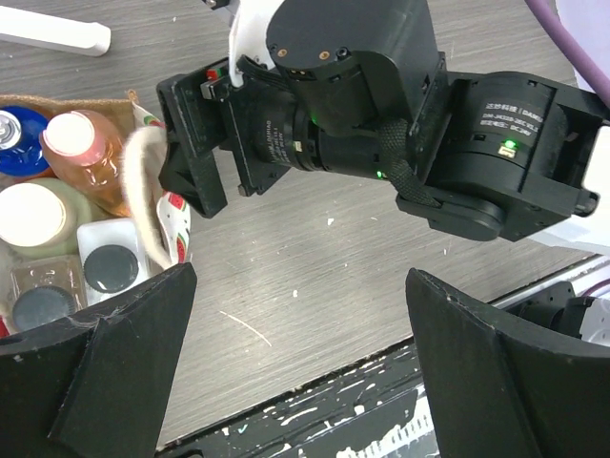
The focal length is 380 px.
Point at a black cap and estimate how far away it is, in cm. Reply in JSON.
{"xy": [110, 266], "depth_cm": 27.0}
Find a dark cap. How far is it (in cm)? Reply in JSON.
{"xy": [43, 304], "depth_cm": 25.5}
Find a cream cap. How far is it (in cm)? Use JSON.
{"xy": [34, 216], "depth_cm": 27.5}
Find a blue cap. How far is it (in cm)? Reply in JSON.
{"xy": [19, 134], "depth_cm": 27.4}
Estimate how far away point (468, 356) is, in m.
0.094
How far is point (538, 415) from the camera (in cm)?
6.7
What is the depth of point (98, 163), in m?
0.269
